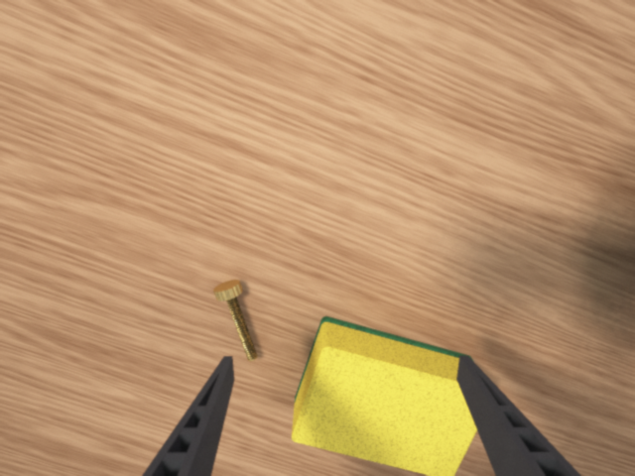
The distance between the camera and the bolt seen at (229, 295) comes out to 211 mm.
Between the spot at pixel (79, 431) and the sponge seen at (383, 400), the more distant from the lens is the spot at pixel (79, 431).
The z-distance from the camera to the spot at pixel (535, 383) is 242 mm.
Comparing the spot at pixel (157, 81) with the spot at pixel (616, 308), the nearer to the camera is the spot at pixel (157, 81).
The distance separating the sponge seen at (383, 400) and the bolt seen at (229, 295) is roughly 93 mm.
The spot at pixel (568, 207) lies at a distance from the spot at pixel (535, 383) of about 104 mm.
